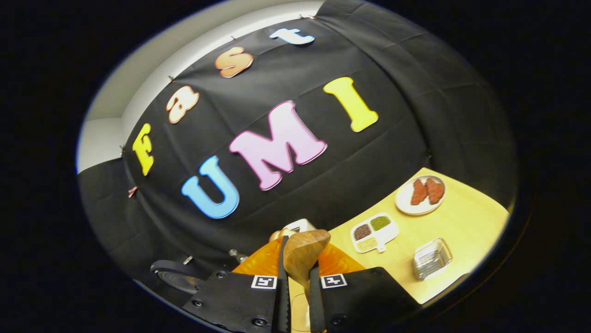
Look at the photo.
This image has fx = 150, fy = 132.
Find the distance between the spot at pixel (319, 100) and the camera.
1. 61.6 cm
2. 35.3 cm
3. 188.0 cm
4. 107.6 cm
1.
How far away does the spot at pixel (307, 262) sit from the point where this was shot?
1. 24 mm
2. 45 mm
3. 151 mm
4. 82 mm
4.
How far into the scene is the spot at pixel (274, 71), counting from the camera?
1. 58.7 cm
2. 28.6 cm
1.
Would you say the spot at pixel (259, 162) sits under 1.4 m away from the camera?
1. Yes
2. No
1.
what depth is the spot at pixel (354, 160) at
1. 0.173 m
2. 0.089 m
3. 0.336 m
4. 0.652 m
4.
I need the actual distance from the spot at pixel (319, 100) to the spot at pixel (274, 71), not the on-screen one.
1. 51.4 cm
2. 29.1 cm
2.
